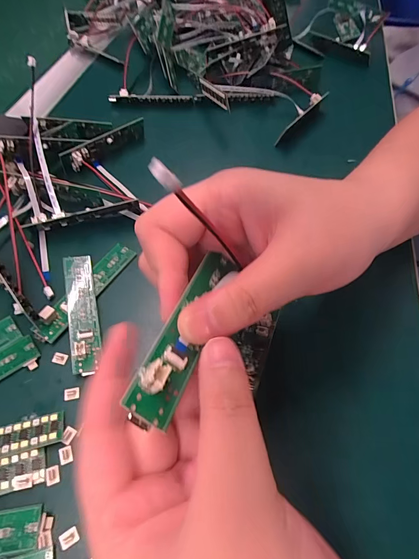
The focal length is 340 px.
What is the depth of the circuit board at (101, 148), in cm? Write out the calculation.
Edges: (61, 166), (144, 128)
Physical size ~ 8.0 cm
Size in the image = sqrt((144 - 61)**2 + (166 - 128)**2) = 91 px
Depth = focal length * physical size / size in the image = 340 * 8.0 / 91 = 29.9 cm
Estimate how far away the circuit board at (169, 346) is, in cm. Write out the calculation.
Edges: (223, 254), (138, 425)
Physical size ~ 7.4 cm
Size in the image = sqrt((223 - 138)**2 + (425 - 254)**2) = 191 px
Depth = focal length * physical size / size in the image = 340 * 7.4 / 191 = 13.2 cm
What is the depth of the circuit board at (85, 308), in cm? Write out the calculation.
Edges: (78, 256), (88, 375)
Physical size ~ 7.6 cm
Size in the image = sqrt((88 - 78)**2 + (375 - 256)**2) = 119 px
Depth = focal length * physical size / size in the image = 340 * 7.6 / 119 = 21.7 cm
